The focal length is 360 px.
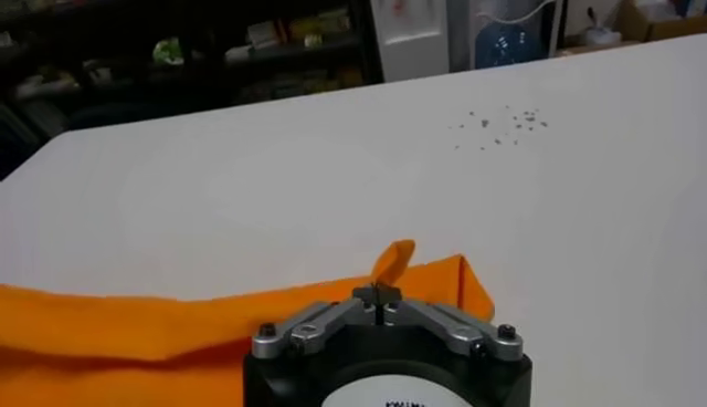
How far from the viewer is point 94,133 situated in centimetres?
73.4

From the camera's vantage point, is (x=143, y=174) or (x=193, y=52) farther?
(x=193, y=52)

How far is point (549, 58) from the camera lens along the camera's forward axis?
5.041ft

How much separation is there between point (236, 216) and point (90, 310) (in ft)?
0.576

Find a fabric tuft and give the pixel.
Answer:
[392, 259]

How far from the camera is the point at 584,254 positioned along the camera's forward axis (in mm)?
314

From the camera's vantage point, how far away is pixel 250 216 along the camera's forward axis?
448 millimetres

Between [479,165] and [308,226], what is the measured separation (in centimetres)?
21.0

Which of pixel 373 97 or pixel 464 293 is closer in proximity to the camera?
pixel 464 293

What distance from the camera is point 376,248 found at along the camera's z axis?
37.0cm

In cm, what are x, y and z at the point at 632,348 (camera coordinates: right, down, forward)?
(19.6, 10.3, 25.6)

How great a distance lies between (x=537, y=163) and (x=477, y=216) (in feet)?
0.336

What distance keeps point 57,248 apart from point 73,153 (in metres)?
0.289

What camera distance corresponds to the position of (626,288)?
286 millimetres

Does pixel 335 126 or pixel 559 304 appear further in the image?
pixel 335 126

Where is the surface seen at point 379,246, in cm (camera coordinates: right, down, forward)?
(2.2, 4.2, 37.0)

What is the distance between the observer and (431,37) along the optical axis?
4.992 ft

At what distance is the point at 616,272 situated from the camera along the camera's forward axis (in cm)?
29.7
